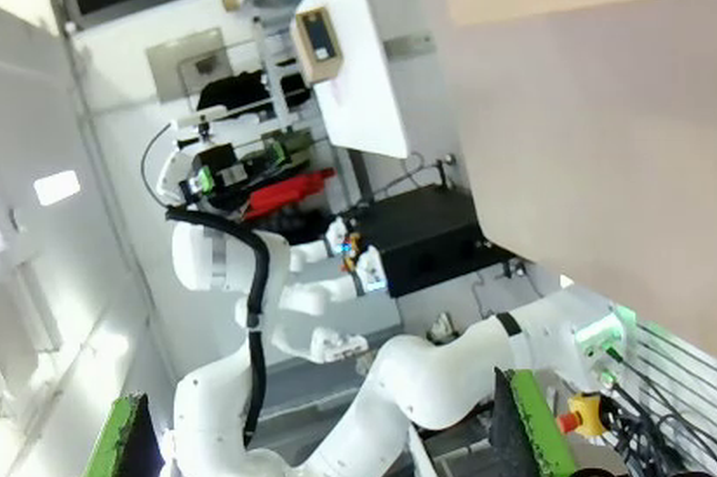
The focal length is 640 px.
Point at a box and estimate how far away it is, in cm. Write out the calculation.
Pixel: (314, 32)
Edges: (305, 13), (327, 79)
Apparent size = sqrt((327 - 305)^2 + (79 - 13)^2) = 70 px
True size: about 23.4 cm
Depth = focal length * true size / apparent size = 640 * 23.4 / 70 = 213.9 cm
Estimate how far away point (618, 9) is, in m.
0.521
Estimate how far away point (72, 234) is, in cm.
436.4
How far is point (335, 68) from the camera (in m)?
2.052
